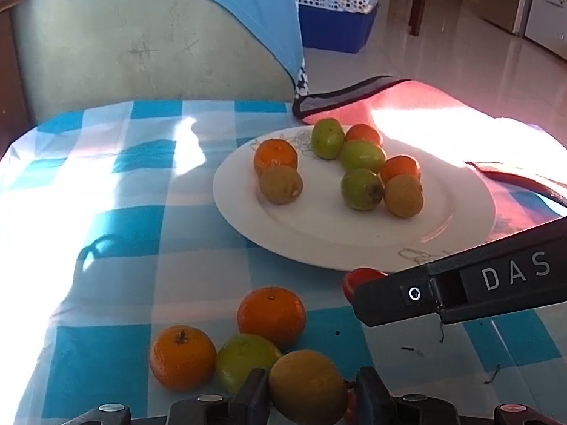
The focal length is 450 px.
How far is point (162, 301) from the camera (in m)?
0.242
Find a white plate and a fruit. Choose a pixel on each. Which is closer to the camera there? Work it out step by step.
White plate: pixel (314, 230), depth ≈ 29.0 cm
Fruit: pixel (307, 388), depth ≈ 13.3 cm
Depths: 13.3 < 29.0
Answer: fruit
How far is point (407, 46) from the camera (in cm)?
193.2
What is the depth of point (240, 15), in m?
0.404
